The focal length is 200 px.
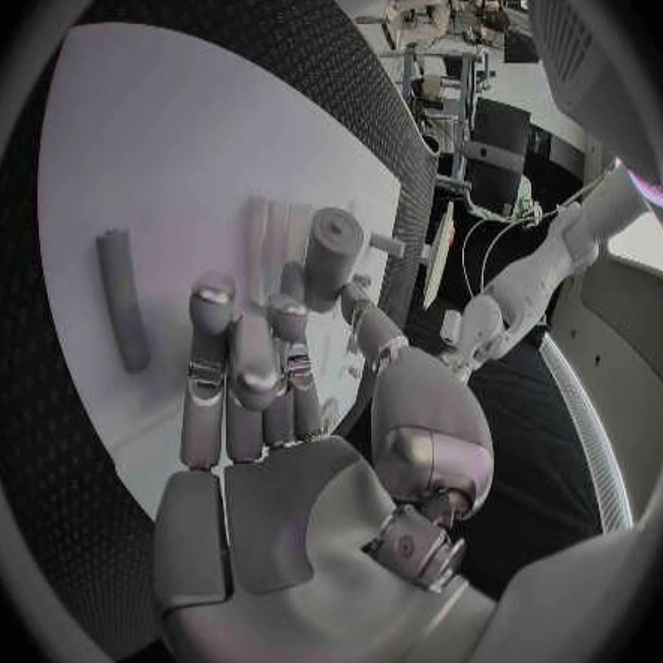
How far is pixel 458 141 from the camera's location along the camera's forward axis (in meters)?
0.790

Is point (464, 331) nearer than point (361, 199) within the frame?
No

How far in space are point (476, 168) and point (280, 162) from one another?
1.362 meters

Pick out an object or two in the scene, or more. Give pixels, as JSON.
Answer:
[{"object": "loose grey rod", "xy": [120, 298]}, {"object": "short grey peg", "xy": [335, 243]}]

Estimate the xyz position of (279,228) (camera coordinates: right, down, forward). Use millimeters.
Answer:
(-37, -58, 132)

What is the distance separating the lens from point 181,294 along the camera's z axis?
9.0cm

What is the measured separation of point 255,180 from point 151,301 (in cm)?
8.1

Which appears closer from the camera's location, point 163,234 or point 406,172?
point 163,234

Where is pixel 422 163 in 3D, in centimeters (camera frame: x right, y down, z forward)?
(22.2, -32.0, 39.2)

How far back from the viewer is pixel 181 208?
7.6 centimetres

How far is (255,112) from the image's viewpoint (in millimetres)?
86

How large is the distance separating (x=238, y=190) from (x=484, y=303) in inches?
16.21

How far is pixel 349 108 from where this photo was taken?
0.486ft

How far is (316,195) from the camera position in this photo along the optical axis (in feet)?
0.495

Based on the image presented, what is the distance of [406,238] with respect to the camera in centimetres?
42.6

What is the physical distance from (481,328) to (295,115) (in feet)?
1.300

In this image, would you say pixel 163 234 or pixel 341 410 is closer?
pixel 163 234

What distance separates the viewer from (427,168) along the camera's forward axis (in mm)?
439
